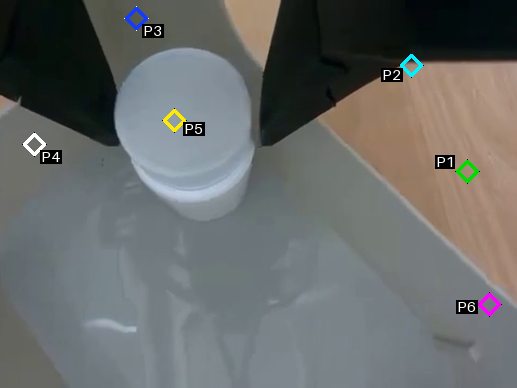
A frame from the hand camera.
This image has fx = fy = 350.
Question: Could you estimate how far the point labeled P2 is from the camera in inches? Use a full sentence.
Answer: The depth at the point labeled P2 is 7.4 inches.

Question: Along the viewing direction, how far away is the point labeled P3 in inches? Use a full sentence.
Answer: The estimated depth of the point labeled P3 from the camera is 7.2 inches.

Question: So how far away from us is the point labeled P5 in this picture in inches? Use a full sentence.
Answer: The camera sees the point labeled P5 at a depth of 3.6 inches.

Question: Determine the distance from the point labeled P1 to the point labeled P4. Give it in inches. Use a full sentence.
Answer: The 3D distance between the point labeled P1 and the point labeled P4 comes to 8.3 inches.

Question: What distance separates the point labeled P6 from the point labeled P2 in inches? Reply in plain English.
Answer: Straight-line distance, the point labeled P6 to the point labeled P2: 4.7 inches.

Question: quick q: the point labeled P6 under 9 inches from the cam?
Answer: yes

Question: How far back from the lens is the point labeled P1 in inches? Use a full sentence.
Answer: Looking through the camera, the point labeled P1 is about 6.9 inches away.

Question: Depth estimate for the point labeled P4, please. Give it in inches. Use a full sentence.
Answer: The distance between the lens and the point labeled P4 is 6.3 inches.

